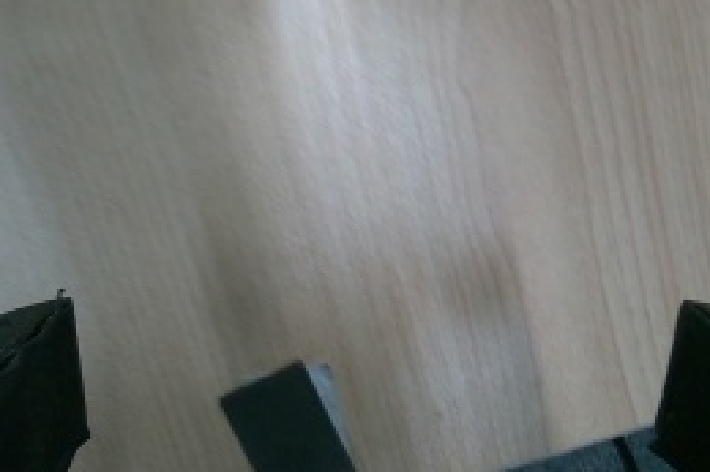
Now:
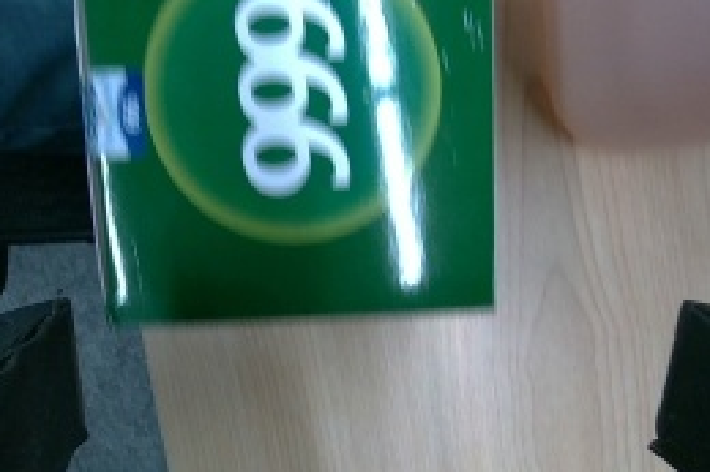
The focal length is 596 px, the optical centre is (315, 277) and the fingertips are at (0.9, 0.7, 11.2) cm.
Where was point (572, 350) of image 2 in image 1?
[525, 50]
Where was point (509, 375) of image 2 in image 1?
[435, 96]
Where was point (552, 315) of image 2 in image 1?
out of view
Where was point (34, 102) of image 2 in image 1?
out of view
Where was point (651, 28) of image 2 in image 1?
out of view
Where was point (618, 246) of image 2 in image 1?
out of view
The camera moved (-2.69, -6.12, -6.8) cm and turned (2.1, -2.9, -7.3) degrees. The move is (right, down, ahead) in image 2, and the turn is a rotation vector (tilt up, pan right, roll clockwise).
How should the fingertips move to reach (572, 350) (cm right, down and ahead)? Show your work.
In image 1: (525, 50)
Lens distortion: small
Without the rotation = (525, 50) rotated by (-2.1, 2.9, 7.3) degrees = (583, 101)
Disparity in y = 101 - 350 = -249 px
Pixels from centre = 101 - 277 = -176 px
Depth = (focal length · move down - pixels from centre · move ahead) / disparity = (596 · (-6.12) - (-176) · (-6.8)) / (-249) = (-3647.52 - 1196.8) / (-249) = -4844.32 / (-249) = 19.5 cm
Right of the camera = (x - centre x) · depth / focal length = (572 - 315) · 19.5 / 596 = 8.4 cm
Down from the camera = (y - centre y) · depth / focal length = (350 - 277) · 19.5 / 596 = 2.4 cm
Offset = (right, down, depth) - fingertips = (8.4, 2.4, 19.5) - (0.9, 0.7, 11.2) = (7.5, 1.7, 8.3) cm
Between the fingers? no
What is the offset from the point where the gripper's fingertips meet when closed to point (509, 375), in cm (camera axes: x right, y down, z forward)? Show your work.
In image 1: (435, 96)
Lens distortion: small
Without the rotation = (435, 96) rotated by (-2.1, 2.9, 7.3) degrees = (486, 136)
Disparity in y = 136 - 375 = -239 px
Pixels from centre = 136 - 277 = -141 px
Depth = (focal length · move down - pixels from centre · move ahead) / disparity = (596 · (-6.12) - (-141) · (-6.8)) / (-239) = (-3647.52 - 958.8) / (-239) = -4606.32 / (-239) = 19.3 cm
Right of the camera = (x - centre x) · depth / focal length = (509 - 315) · 19.3 / 596 = 6.3 cm
Down from the camera = (y - centre y) · depth / focal length = (375 - 277) · 19.3 / 596 = 3.2 cm
Offset = (right, down, depth) - fingertips = (6.3, 3.2, 19.3) - (0.9, 0.7, 11.2) = (5.4, 2.5, 8.1) cm
Between the fingers? no
